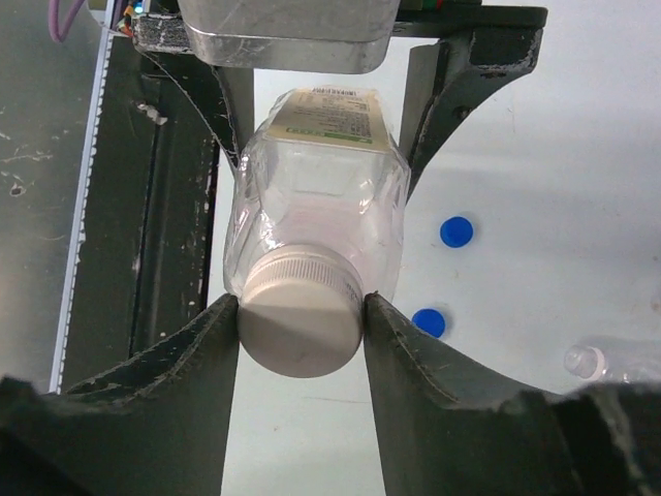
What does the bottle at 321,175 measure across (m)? 0.072
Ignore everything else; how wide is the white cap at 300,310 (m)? 0.037
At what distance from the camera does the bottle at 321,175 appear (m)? 0.173
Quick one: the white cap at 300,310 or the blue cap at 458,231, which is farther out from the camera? blue cap
